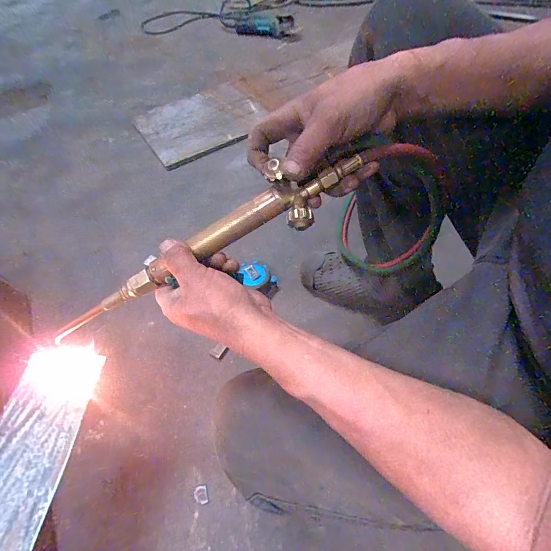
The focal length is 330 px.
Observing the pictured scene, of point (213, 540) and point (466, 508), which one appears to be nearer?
point (466, 508)

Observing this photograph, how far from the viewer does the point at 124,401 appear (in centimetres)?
60.9

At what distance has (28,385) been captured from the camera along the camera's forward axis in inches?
16.56

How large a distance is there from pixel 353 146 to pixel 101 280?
2.466 feet

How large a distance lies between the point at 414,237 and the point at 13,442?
0.567 meters

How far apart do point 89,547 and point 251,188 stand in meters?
0.826

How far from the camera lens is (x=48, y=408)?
1.321ft

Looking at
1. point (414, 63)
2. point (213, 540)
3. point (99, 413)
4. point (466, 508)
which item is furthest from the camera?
point (99, 413)

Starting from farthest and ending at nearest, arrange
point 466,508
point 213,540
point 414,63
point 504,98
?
point 213,540 → point 504,98 → point 414,63 → point 466,508

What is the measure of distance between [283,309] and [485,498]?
20.36 inches

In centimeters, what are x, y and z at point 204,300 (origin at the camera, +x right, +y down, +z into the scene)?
(-6.2, 2.2, 29.0)

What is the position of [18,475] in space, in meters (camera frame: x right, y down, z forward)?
(-0.280, 0.218, 0.362)

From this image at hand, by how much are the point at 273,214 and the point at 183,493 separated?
467 mm

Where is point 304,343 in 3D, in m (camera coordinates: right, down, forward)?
(0.025, 0.058, 0.284)

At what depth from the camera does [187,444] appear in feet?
1.851

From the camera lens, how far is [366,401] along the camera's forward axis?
250 millimetres

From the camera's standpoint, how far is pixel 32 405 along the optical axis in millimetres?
406

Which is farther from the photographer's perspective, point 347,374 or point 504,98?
point 504,98

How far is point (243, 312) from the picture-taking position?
288 millimetres

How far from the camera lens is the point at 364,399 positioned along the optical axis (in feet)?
0.822

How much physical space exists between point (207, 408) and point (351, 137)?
513mm

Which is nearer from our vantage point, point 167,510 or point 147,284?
point 147,284

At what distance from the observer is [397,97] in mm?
293
